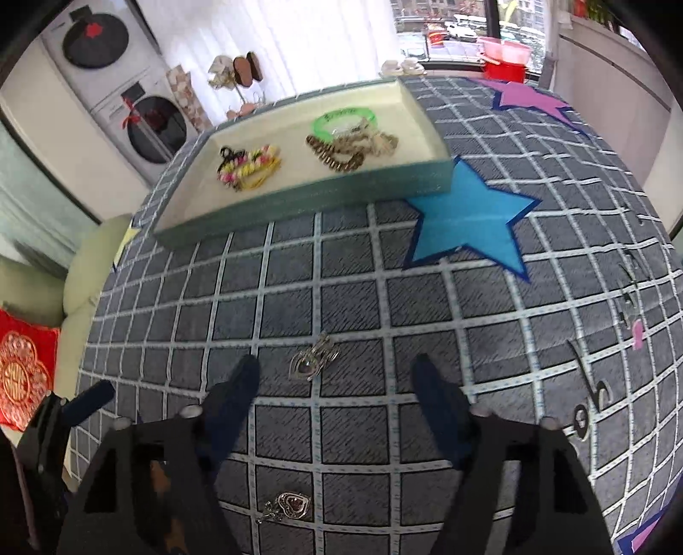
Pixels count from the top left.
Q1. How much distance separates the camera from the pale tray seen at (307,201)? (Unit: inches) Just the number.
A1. 7.7

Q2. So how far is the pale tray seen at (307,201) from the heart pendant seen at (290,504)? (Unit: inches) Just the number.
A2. 8.2

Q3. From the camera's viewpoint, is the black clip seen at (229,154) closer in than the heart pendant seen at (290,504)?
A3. No.

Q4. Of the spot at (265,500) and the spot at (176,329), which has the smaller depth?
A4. spot at (265,500)

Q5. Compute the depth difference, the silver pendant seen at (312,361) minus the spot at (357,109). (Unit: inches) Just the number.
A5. -4.3

